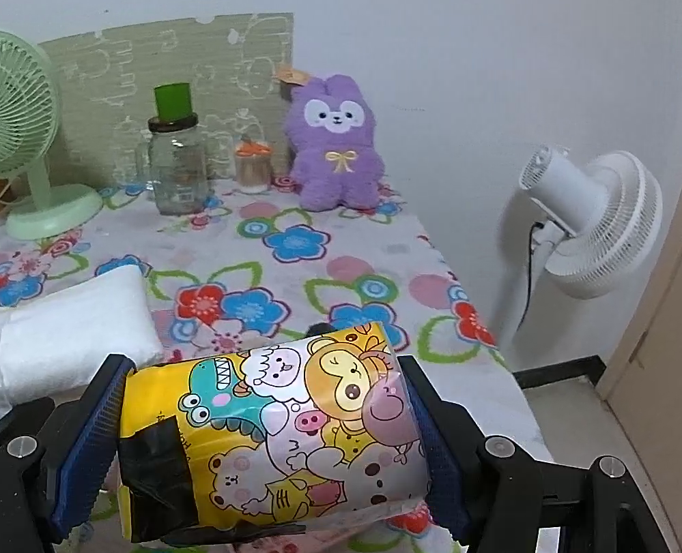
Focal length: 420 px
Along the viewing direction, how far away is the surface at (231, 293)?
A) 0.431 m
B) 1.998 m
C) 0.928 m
A
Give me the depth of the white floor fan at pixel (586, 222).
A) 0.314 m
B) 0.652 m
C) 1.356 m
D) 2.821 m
B
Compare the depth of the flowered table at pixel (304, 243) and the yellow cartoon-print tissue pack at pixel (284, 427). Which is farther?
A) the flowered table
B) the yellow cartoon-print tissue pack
A
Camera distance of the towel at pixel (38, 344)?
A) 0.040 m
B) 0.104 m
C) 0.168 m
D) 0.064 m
B
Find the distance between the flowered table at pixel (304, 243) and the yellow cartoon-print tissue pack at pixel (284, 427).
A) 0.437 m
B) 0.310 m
A
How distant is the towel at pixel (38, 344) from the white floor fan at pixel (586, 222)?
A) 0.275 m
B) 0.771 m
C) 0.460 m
B
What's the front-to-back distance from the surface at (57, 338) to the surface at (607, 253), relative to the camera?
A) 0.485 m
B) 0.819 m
A
